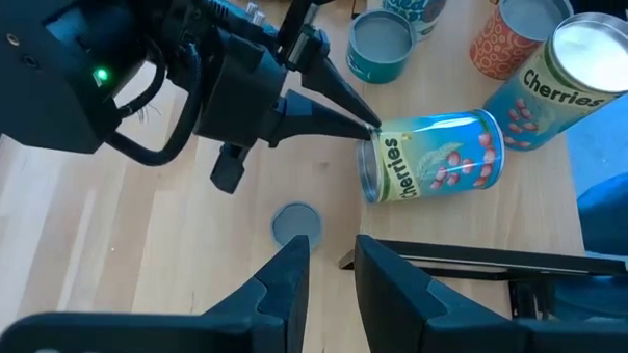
Prompt: When the low grey-topped can at (382, 41) is spotted before the orange can at (525, 20) during a straight side-to-side glance across the photo, toward which side, right or left, is the glance moving?
Response: Right

Prompt: Suppose the low grey-topped can at (382, 41) gets towed away from the orange can at (525, 20). Which side of the low grey-topped can at (382, 41) is at the back, left or right?
Response: Right

